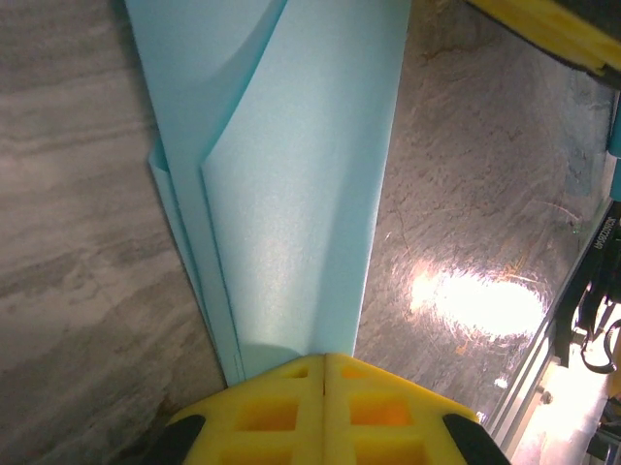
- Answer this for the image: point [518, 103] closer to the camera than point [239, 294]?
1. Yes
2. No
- 2.
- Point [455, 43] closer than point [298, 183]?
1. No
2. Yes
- 1.
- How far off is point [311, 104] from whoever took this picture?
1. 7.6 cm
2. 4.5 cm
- 1.
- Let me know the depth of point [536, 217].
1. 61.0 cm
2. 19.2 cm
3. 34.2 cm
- 2.
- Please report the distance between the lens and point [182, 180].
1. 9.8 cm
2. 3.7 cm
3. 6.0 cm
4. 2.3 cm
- 3.
